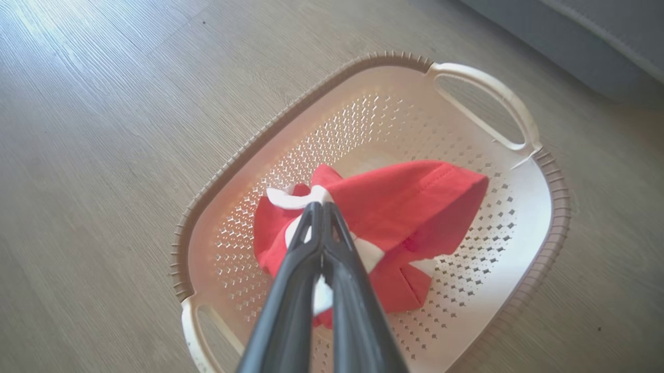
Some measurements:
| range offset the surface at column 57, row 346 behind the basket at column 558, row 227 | 5.1 inches. |
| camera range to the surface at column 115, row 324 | 12.8 inches. |
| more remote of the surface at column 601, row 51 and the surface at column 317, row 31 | The surface at column 317, row 31. |
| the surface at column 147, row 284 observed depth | 13.3 inches. |
